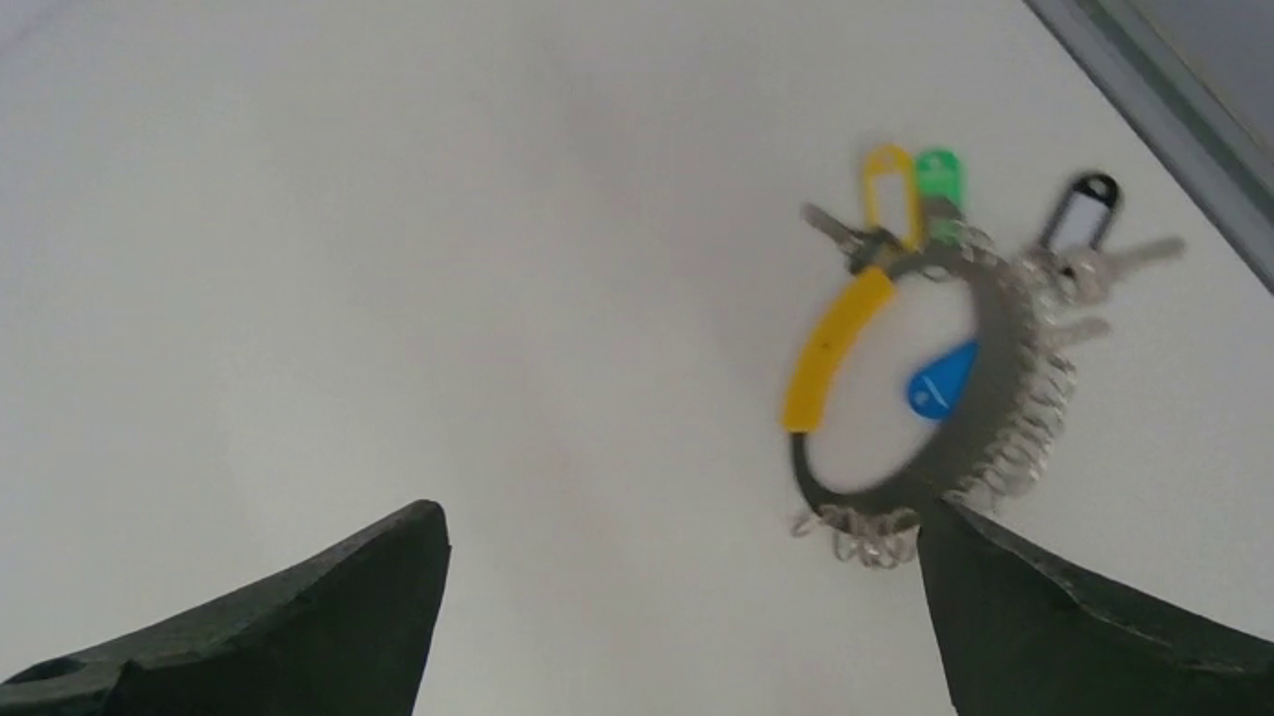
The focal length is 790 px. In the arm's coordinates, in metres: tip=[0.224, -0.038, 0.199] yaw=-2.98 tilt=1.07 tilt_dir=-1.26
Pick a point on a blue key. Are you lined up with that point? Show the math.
Blue key: pixel (935, 386)
Where the gripper would land if lowered vertically: (803, 534)
Error right in the picture ≈ 0.057 m
Error up in the picture ≈ 0.062 m
Picture right, in the arm's axes = (cos(yaw), sin(yaw)) = (cos(-2.98), sin(-2.98)) = (-0.987, -0.161)
Picture up, in the arm's axes = (-sin(yaw), cos(yaw)) = (0.161, -0.987)
Move = error right * picture right + error up * picture up = 0.057 * (-0.987, -0.161) + 0.062 * (0.161, -0.987) = (-0.046, -0.070) m
New position = tip + move = (0.224, -0.038) + (-0.046, -0.070) = (0.178, -0.108) m
Distance to move = sqrt((-0.046)^2 + (-0.070)^2) = 0.084 m
Lined up (within 0.02 m)? 0.084 >= 0.02, so no
